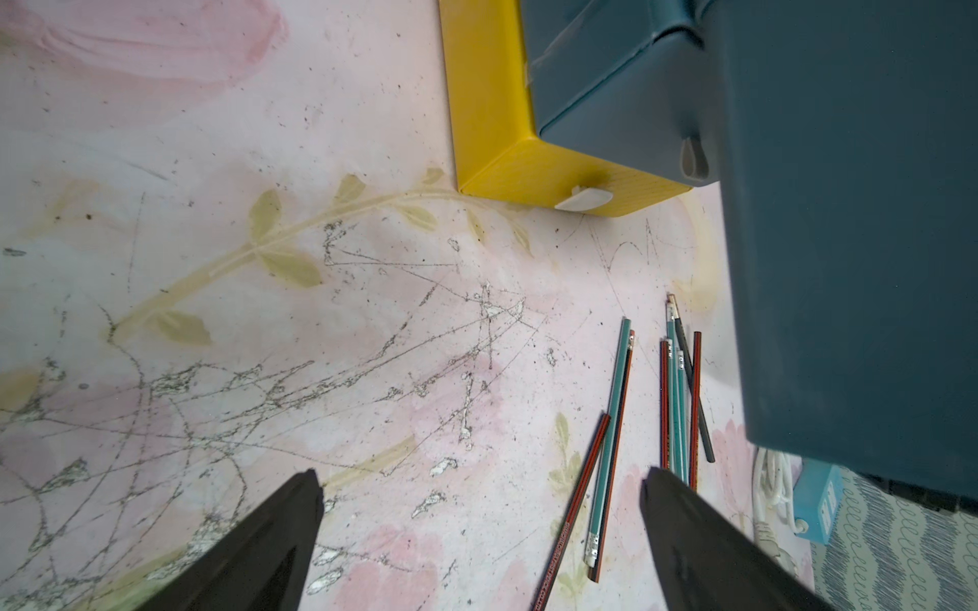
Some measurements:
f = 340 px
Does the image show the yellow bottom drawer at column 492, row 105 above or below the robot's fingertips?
Above

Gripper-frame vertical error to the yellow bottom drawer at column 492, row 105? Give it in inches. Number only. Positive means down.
-3.6

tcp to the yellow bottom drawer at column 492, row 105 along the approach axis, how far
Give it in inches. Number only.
6.1

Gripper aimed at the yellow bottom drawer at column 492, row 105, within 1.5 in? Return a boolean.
False

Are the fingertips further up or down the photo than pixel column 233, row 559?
Up

